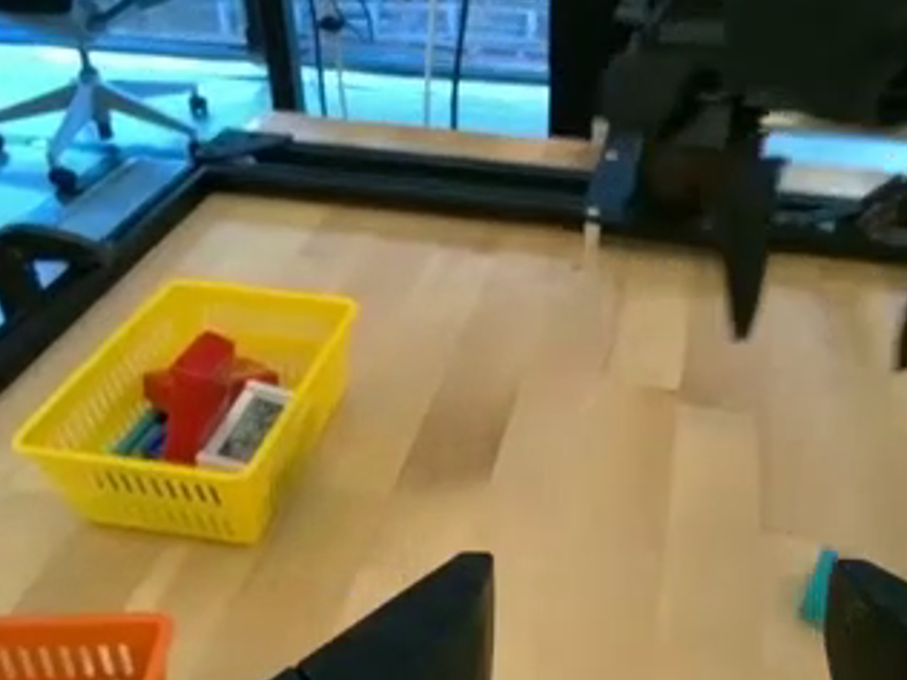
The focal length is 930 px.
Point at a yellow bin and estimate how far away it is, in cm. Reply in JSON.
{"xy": [285, 325], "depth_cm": 52.5}
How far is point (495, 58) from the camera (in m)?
2.789
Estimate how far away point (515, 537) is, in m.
0.456
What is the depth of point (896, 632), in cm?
8.6
